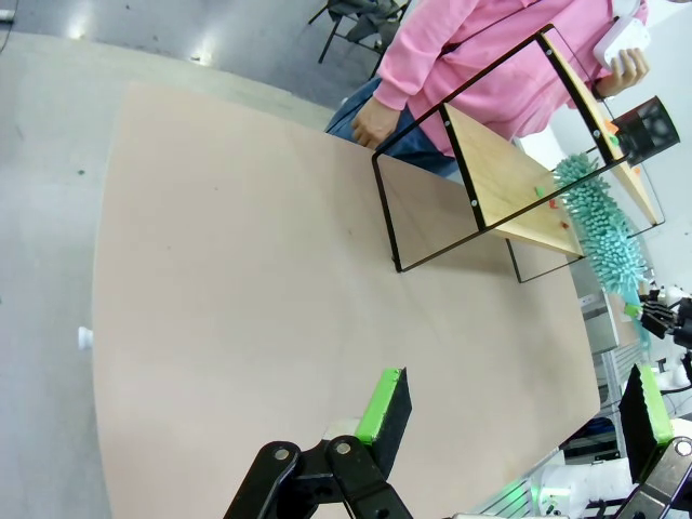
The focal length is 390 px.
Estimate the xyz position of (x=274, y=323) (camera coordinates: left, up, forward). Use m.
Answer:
(0.103, -0.056, 0.494)

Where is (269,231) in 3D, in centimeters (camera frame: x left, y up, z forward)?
(11.8, 6.7, 53.4)

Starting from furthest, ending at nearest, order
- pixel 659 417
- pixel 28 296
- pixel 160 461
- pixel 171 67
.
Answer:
pixel 171 67
pixel 28 296
pixel 160 461
pixel 659 417

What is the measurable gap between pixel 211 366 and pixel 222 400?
0.132 feet

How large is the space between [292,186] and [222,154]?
11.9 centimetres

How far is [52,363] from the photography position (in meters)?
0.82

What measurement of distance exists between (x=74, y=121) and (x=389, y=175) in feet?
3.84

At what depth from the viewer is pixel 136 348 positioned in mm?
340

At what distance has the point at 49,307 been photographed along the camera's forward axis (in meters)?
0.86

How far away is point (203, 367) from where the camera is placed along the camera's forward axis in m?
0.40

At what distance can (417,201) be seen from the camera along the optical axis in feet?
2.47

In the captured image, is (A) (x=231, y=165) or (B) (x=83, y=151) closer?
(A) (x=231, y=165)

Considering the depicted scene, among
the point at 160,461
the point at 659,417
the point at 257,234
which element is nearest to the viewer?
the point at 659,417

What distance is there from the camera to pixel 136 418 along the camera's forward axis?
0.31 metres

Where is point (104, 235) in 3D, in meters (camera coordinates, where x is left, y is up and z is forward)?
(0.262, 0.047, 0.351)

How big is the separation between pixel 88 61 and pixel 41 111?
1.159 feet

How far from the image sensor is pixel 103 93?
1175 millimetres

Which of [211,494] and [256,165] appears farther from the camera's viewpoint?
[256,165]

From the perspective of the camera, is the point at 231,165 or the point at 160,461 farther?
the point at 231,165

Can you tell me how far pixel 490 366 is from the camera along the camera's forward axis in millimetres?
700

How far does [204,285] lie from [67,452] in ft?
2.63

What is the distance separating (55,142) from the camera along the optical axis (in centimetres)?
98.5

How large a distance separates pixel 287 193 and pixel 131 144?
0.792 ft
